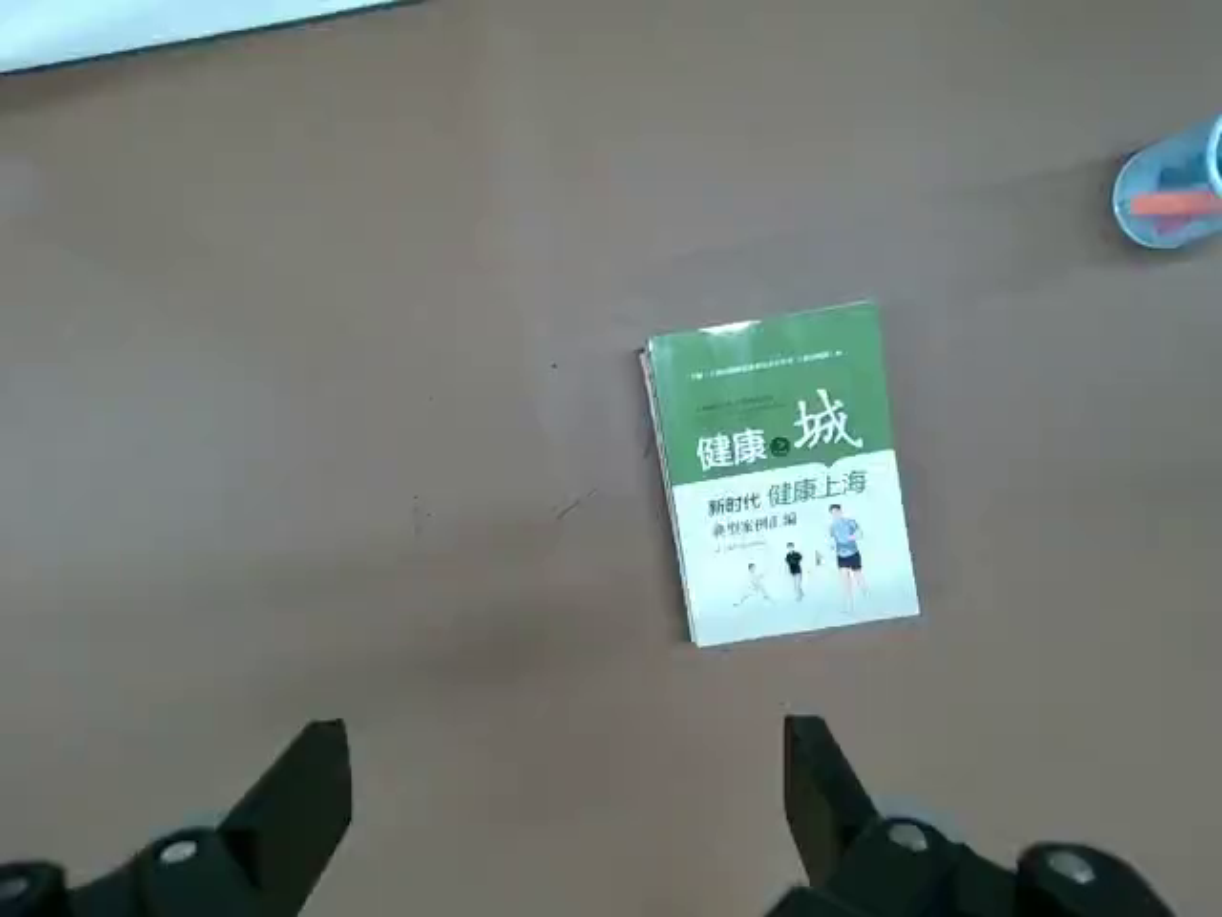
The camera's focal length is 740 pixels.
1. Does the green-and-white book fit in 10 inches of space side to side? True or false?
True
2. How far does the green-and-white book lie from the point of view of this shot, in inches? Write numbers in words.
Twenty-two inches
